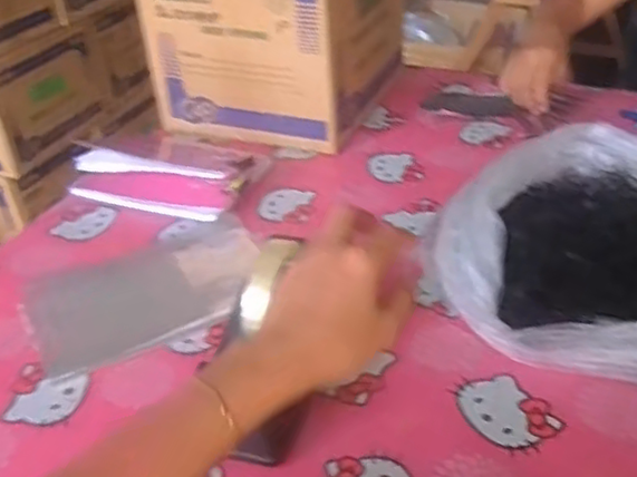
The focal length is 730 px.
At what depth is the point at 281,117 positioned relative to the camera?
109.6cm

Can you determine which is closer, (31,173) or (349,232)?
(349,232)

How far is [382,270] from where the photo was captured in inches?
18.15

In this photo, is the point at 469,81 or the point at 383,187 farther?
the point at 469,81

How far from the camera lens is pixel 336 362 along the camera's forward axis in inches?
16.97

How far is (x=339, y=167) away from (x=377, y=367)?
40.5 centimetres

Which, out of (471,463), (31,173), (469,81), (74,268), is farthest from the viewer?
(31,173)

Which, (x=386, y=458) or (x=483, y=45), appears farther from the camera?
(x=483, y=45)

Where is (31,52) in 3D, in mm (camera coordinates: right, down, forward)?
(-813, -528, 2118)

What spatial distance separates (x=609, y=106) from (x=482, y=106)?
0.194m

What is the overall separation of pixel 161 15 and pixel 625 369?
76.5 cm

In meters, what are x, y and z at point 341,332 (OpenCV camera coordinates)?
(0.014, 0.056, 0.434)

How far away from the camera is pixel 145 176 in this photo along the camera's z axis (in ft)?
3.250

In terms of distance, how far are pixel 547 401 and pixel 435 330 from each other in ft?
0.436

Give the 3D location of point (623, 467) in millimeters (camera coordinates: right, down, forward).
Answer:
(244, 184, 572)

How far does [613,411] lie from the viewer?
2.018ft

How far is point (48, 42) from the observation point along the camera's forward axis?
216.3cm

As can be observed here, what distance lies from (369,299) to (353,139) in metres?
0.653

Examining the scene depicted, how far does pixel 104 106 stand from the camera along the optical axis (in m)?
2.433

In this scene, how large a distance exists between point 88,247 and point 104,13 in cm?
161.5

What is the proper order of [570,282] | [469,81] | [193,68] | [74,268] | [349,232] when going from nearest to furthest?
[349,232], [570,282], [74,268], [193,68], [469,81]

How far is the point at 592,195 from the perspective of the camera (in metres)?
0.743

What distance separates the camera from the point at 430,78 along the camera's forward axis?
4.112 ft
